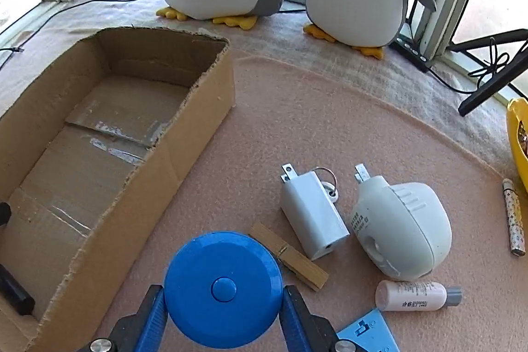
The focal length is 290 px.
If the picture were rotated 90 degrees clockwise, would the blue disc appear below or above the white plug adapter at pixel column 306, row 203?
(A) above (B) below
(A) above
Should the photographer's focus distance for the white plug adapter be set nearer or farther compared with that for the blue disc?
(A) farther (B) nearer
(A) farther
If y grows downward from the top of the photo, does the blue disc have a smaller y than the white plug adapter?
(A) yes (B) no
(B) no
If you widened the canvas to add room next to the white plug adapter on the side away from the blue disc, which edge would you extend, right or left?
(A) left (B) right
(B) right
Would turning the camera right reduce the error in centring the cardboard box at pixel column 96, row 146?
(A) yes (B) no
(B) no
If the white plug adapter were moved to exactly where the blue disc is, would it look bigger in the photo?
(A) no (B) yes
(B) yes
